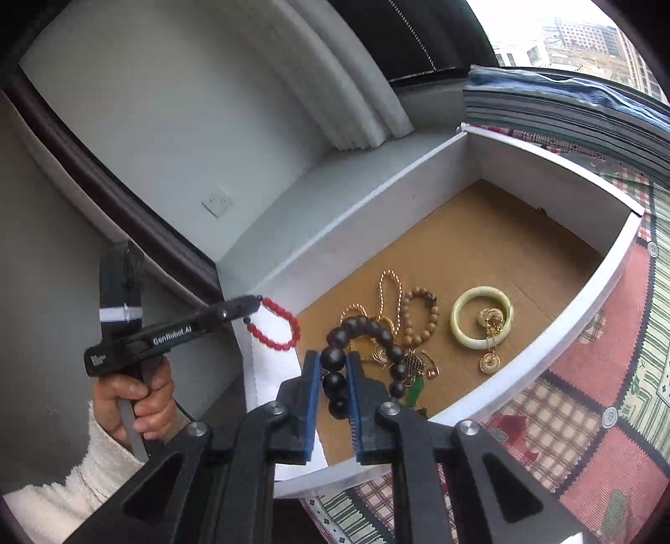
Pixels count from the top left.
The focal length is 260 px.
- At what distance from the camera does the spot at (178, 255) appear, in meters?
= 0.739
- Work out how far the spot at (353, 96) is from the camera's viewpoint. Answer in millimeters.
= 586
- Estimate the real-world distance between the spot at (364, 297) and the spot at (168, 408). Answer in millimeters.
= 309
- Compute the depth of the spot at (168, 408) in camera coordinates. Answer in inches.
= 7.3
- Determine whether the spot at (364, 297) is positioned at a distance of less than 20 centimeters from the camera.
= nope
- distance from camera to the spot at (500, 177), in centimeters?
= 32.8
